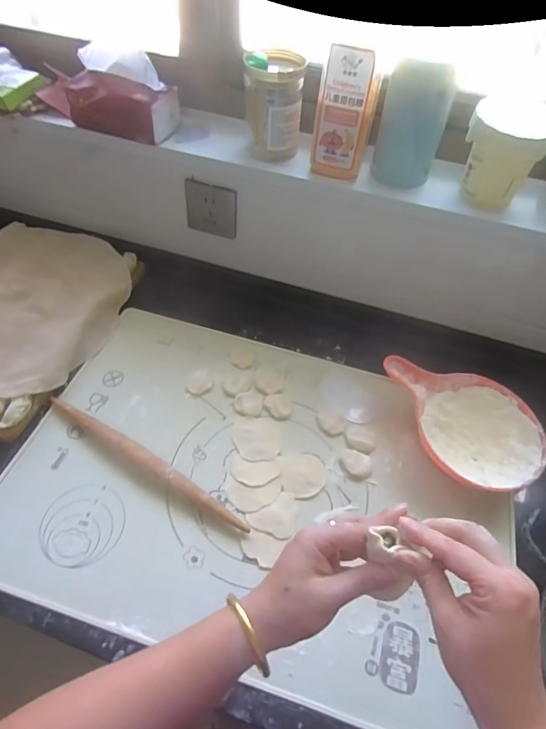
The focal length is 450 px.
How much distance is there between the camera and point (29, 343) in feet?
2.255

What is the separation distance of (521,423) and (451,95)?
43.7cm

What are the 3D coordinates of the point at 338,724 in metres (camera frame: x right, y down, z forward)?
(0.064, 0.356, 0.444)

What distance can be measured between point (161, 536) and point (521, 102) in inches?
28.47

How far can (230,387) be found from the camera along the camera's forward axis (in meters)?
0.686

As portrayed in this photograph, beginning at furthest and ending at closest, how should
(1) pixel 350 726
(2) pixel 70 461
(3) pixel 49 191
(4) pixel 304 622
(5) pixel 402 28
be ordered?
(3) pixel 49 191 > (5) pixel 402 28 > (2) pixel 70 461 > (1) pixel 350 726 > (4) pixel 304 622

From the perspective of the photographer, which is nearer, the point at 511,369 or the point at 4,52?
the point at 4,52

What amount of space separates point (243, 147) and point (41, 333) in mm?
425

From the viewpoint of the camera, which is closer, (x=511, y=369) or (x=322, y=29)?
(x=322, y=29)

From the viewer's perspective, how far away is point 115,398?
2.235ft

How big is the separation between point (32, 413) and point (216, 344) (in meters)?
0.291

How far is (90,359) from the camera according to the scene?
0.716 meters

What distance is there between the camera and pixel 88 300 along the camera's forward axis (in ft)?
2.416

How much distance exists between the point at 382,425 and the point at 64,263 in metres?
0.599

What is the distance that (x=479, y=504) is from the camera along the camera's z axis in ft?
1.945

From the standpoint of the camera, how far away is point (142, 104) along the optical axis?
2.118ft

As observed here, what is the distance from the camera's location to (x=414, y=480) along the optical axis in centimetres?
61.1

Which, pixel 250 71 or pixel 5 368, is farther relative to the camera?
pixel 5 368

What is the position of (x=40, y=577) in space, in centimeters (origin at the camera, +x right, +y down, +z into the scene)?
(-26.8, 24.5, 51.6)

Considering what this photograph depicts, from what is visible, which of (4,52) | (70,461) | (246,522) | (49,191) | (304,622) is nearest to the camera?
(304,622)

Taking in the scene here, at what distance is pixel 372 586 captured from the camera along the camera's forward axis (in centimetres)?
31.5

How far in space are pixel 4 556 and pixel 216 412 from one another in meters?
0.311

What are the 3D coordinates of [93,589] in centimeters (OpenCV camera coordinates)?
(-20.7, 25.8, 51.5)
